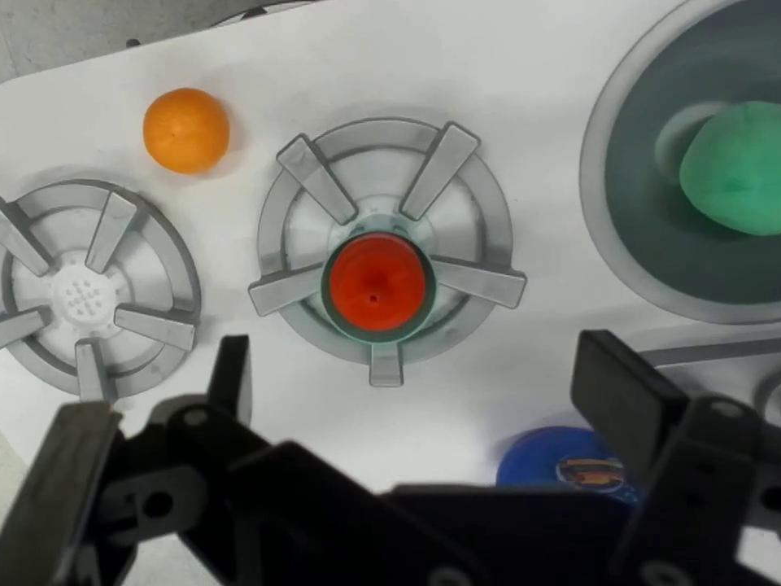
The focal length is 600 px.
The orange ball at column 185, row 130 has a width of 4.2 cm.
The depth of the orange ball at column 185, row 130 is 28.3 cm.
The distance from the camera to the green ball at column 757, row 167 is 28.2 cm.
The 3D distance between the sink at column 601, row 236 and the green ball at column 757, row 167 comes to 7.5 cm.
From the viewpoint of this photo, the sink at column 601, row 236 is 29.6 cm away.
